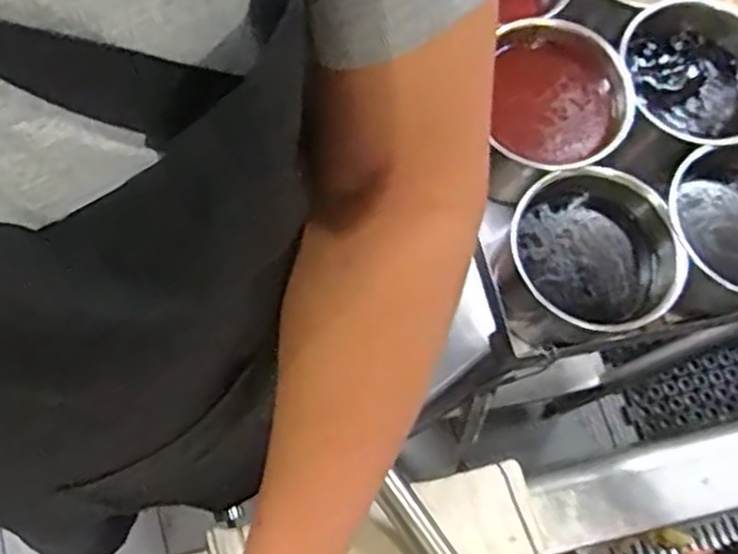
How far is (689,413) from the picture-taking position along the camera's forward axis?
1.53 m

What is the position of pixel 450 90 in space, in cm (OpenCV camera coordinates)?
(2.9, -7.2, 31.3)

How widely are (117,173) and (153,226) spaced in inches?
0.76

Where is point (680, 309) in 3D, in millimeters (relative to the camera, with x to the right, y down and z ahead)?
(290, 36, 774)

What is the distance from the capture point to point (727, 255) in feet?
2.55

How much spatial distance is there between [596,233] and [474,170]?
0.46m

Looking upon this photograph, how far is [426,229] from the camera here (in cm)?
33.1

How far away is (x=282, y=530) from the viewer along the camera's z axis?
0.37m

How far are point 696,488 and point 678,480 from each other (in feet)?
0.06

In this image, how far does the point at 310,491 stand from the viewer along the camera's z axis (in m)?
0.36

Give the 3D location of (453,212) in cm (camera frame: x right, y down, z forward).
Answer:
(3.3, -2.6, 33.8)

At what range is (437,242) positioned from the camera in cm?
33.6

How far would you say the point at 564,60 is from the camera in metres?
0.80

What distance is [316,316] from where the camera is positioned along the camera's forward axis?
0.35 m

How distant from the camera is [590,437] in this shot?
1491 millimetres
